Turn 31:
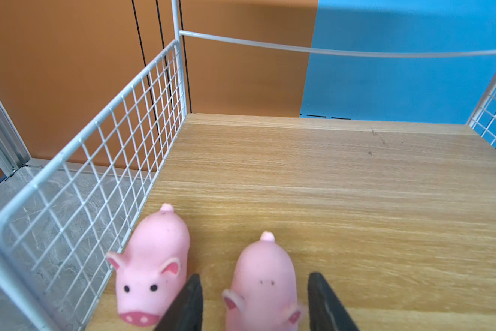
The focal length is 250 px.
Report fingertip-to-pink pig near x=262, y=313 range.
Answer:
1.2 centimeters.
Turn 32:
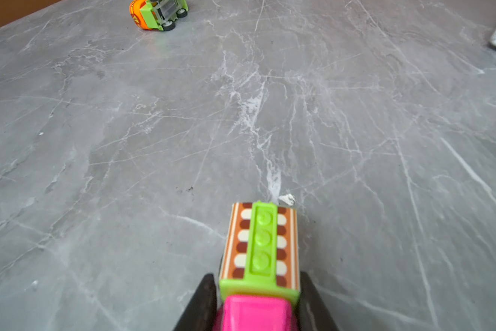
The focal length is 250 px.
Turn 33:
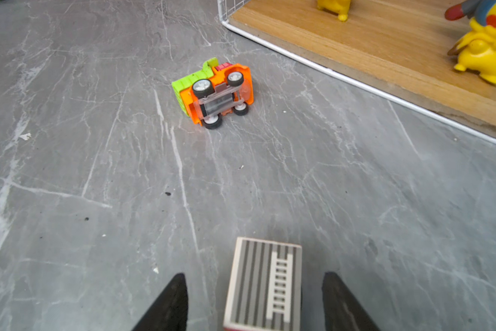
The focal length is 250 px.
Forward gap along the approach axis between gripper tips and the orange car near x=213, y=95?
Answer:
9.7 centimeters.
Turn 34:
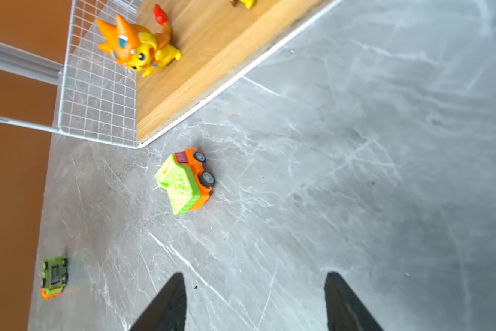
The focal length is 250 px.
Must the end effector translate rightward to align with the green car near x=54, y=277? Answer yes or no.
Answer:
No.
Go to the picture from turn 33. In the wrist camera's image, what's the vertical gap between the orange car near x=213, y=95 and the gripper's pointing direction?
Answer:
3.8 centimeters up.
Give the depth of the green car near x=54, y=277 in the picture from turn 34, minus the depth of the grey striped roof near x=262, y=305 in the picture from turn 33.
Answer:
29.4 centimeters.
